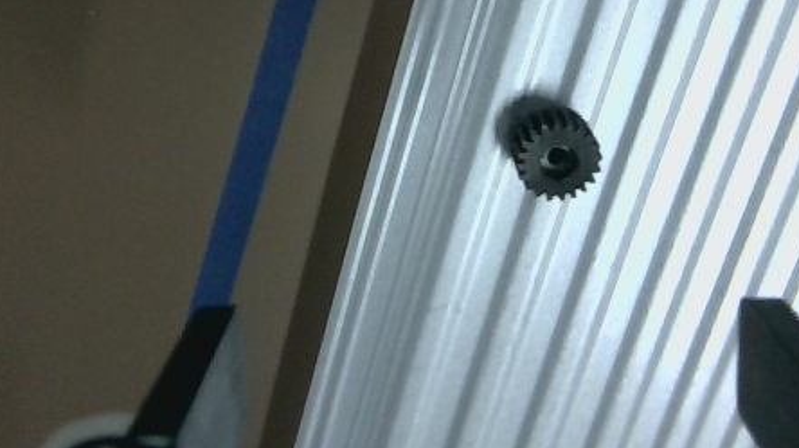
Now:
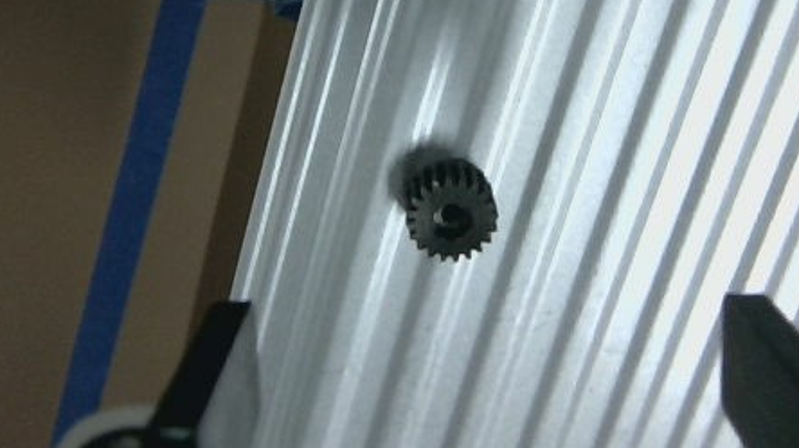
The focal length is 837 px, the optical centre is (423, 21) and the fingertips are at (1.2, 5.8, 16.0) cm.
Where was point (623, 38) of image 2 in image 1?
out of view
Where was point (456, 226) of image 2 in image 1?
[561, 167]
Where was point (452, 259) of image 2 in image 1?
[558, 199]
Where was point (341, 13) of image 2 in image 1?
out of view
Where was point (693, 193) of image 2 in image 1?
[780, 136]
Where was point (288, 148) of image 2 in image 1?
[406, 96]
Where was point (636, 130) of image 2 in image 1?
[727, 77]
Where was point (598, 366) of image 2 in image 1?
[685, 304]
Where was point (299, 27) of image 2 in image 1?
out of view
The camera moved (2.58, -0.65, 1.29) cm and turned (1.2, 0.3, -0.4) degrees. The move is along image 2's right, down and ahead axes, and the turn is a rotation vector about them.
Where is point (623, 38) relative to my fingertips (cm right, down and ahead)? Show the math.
Same point in image 1: out of view, so can't triangulate
Depth ≈ 19.9 cm
Right of the camera = (x - centre x) * depth / focal length = (623 - 423) * 19.9 / 837 = 4.8 cm
Down from the camera = (y - centre y) * depth / focal length = (38 - 21) * 19.9 / 837 = 0.4 cm
Offset = (right, down, depth) - fingertips = (4.8, 0.4, 19.9) - (1.2, 5.8, 16.0) = (3.6, -5.4, 3.9) cm
Between the fingers? no
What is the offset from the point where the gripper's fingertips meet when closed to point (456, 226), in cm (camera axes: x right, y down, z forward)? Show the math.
Same point in image 1: (561, 167)
Lens distortion: small
With the camera's turn undone = (561, 167) rotated by (-1.2, -0.3, 0.4) degrees = (556, 186)
Shift in x = 556 - 456 = 100 px
Pixels from centre = 556 - 423 = 133 px
Depth = (focal length * move right - pixels from centre * move ahead) / shift = (837 * 2.58 - 133 * 1.29) / 100 = (2159.46 - 171.57) / 100 = 1987.89 / 100 = 19.9 cm
Right of the camera = (x - centre x) * depth / focal length = (456 - 423) * 19.9 / 837 = 0.8 cm
Down from the camera = (y - centre y) * depth / focal length = (226 - 21) * 19.9 / 837 = 4.9 cm
Offset = (right, down, depth) - fingertips = (0.8, 4.9, 19.9) - (1.2, 5.8, 16.0) = (-0.4, -0.9, 3.9) cm
Between the fingers? no
